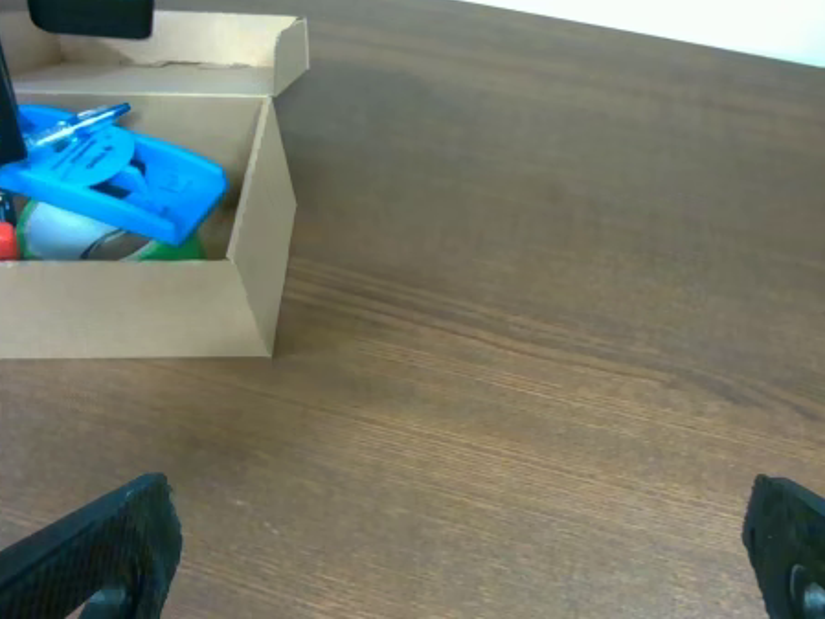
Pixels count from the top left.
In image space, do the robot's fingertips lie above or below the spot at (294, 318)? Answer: Below
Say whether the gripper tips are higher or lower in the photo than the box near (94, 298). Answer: Lower
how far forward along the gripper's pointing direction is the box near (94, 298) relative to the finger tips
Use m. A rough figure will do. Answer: 0.21 m
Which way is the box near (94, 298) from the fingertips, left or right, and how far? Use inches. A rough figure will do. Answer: Left by 8 in
